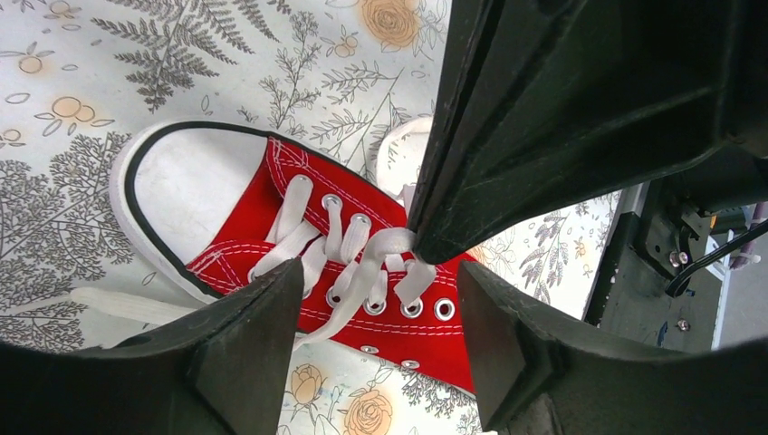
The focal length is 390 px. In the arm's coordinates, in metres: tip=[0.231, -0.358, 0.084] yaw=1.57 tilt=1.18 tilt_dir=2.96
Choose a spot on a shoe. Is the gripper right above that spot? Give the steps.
Shoe: pixel (233, 201)
Going straight down, the gripper lands at: (380, 270)
Error right in the image ≈ -0.055 m
Error up in the image ≈ 0.030 m
Image right, in the arm's axes = (cos(yaw), sin(yaw)) = (cos(1.57), sin(1.57)) = (0.001, 1.000)
Image up, in the arm's axes = (-sin(yaw), cos(yaw)) = (-1.000, 0.001)
Move = error right × image right + error up × image up = -0.055 × (0.001, 1.000) + 0.030 × (-1.000, 0.001) = (-0.030, -0.055) m
Target = tip + move = (0.231, -0.358) + (-0.030, -0.055) = (0.201, -0.413) m
Distance to move = √((-0.030)² + (-0.055)²) = 0.063 m
Lined up (within 0.02 m)? 0.063 ≥ 0.02, so no
